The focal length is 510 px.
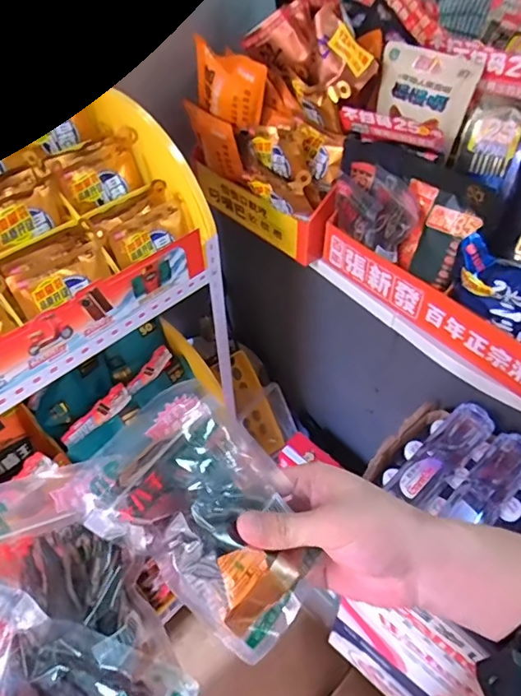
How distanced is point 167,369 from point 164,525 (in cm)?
73.4

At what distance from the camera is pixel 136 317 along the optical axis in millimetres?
743

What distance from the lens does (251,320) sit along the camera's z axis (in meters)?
1.269

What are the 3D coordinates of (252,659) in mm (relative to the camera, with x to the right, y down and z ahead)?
(-5, 198, 323)

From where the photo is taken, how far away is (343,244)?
85.7 centimetres

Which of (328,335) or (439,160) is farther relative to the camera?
(328,335)

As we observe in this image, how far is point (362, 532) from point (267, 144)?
0.685 meters

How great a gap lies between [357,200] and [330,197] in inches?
2.64

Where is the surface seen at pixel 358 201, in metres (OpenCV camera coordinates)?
(0.153, -0.227, 0.789)

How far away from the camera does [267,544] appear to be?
0.318 meters

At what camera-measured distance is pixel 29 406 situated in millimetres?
916

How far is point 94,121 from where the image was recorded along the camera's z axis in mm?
809

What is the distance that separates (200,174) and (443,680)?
39.55 inches

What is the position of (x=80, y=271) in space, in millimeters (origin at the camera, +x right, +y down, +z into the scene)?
(-240, -102, 676)

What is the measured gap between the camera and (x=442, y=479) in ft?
2.373

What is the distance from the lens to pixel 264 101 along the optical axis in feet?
2.822

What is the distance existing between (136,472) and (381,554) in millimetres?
162

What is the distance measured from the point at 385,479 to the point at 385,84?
577 millimetres

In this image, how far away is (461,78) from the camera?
0.667m

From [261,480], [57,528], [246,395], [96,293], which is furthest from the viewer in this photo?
[246,395]

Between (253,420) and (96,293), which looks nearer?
(96,293)

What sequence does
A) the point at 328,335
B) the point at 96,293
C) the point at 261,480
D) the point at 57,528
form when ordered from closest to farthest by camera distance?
the point at 57,528, the point at 261,480, the point at 96,293, the point at 328,335

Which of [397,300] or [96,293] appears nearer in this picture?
[96,293]
